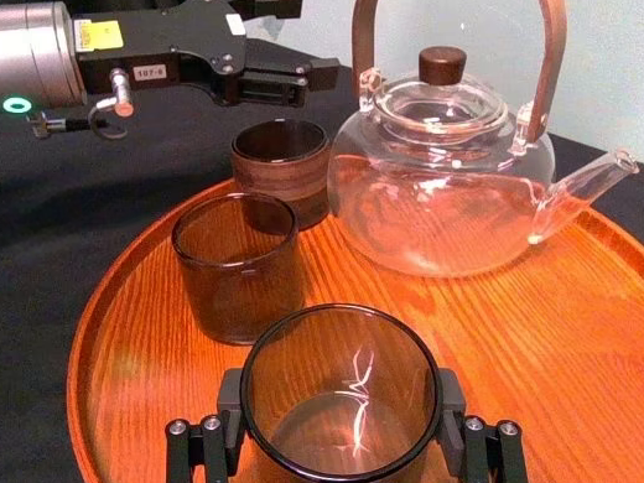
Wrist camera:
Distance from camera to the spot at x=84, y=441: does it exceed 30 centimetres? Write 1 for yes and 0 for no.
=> 0
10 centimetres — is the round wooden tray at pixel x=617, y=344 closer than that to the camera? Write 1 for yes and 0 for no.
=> 0
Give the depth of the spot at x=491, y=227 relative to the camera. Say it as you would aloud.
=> twenty-eight centimetres
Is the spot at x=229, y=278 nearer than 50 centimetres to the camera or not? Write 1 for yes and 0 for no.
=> 1
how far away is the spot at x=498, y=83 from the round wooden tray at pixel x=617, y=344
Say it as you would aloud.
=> thirty-three centimetres
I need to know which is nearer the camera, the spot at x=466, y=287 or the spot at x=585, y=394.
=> the spot at x=585, y=394
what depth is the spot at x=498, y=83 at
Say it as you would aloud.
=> fifty centimetres
